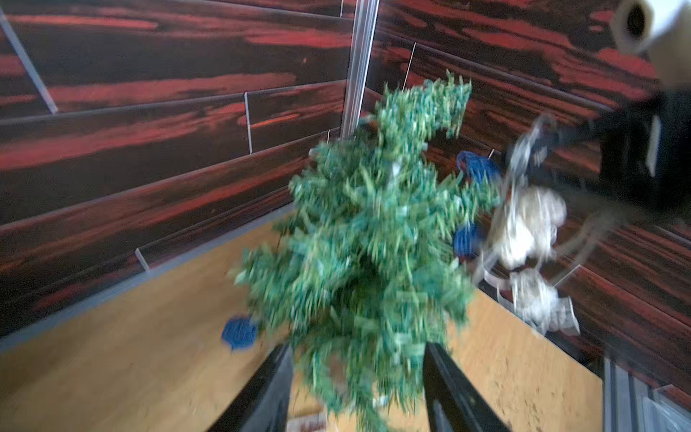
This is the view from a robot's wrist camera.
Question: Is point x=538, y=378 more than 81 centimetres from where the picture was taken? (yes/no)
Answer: No

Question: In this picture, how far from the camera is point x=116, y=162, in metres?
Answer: ~0.329 metres

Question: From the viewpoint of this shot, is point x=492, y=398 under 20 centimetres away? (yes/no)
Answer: No

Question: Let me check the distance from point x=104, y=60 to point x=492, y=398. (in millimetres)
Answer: ~680 millimetres

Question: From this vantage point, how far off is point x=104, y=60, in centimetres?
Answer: ~27.3 centimetres

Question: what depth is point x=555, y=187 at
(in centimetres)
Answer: ~15.8 centimetres

